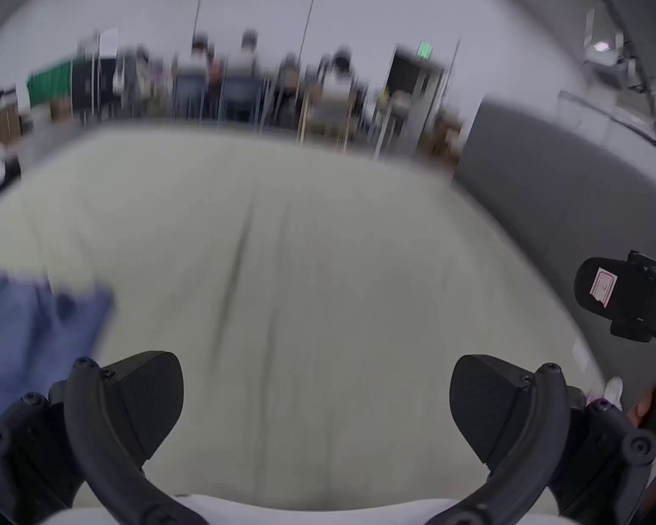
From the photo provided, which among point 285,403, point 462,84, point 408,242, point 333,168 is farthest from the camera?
point 462,84

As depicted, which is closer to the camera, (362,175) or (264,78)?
(362,175)

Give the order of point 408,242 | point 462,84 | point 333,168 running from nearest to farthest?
point 408,242, point 333,168, point 462,84

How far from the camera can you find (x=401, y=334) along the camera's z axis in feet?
1.206

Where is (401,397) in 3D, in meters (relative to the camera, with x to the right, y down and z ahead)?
(0.100, 0.183, 0.286)

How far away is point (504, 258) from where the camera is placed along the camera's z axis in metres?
0.652

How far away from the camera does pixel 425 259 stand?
0.537m

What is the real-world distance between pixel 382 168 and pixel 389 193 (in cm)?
28.5

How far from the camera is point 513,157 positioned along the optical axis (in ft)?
2.475

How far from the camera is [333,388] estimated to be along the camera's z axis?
0.282 meters

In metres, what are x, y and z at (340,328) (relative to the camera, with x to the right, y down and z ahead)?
(0.020, 0.099, 0.353)

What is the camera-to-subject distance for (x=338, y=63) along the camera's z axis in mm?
2022

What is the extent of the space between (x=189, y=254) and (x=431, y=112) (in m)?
6.791

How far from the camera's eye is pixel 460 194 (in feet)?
3.392

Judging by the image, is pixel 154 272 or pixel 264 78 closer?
pixel 154 272

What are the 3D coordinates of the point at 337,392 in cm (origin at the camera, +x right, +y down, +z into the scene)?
(1.2, 16.4, 27.8)

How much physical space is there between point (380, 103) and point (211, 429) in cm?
313.3

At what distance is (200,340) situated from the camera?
0.281 m

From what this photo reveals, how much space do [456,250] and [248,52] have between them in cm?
304.6

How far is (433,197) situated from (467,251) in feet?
1.146

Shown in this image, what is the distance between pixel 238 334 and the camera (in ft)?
1.000

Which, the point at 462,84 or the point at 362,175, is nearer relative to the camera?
the point at 362,175

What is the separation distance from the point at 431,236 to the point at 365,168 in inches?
18.73
